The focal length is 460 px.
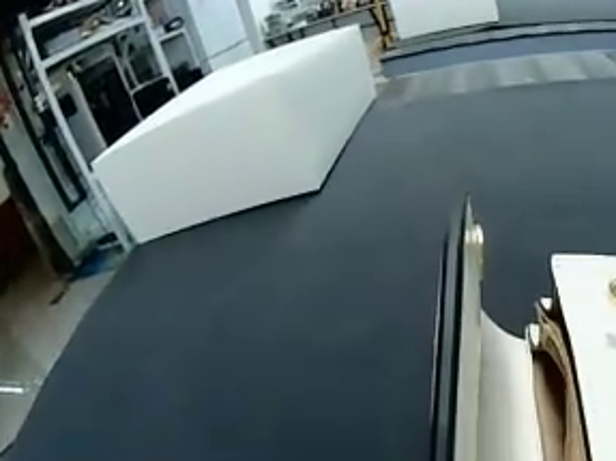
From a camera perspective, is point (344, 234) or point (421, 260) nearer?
point (421, 260)

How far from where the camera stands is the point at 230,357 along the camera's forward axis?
1.159 feet

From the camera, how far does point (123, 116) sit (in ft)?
11.09

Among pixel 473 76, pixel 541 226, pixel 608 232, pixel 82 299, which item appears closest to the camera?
pixel 608 232

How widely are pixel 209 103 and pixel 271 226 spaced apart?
0.17m

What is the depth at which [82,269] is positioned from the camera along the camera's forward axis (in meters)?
3.42

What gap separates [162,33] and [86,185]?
1.91 m

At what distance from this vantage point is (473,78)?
2.473ft

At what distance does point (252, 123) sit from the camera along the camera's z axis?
0.52 metres

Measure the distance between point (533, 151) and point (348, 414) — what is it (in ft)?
1.15

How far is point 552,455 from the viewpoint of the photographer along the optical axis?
12.2 centimetres

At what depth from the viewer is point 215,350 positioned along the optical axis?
368mm

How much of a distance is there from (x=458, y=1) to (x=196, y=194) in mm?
1170

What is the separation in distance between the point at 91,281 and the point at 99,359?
9.880 feet

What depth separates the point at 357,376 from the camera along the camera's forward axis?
0.918 feet

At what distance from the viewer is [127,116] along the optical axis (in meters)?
3.39

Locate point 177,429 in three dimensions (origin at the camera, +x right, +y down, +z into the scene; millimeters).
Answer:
(-107, 139, 310)

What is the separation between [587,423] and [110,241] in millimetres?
3602

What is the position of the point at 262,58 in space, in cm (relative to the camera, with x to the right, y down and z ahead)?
(-9.3, -29.1, 74.3)

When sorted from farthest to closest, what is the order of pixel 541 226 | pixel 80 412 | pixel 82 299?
pixel 82 299 > pixel 80 412 > pixel 541 226

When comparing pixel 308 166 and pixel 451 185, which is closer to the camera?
pixel 451 185

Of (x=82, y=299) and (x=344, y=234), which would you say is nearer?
(x=344, y=234)

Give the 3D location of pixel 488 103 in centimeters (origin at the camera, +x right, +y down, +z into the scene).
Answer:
(24.9, -19.4, 61.4)
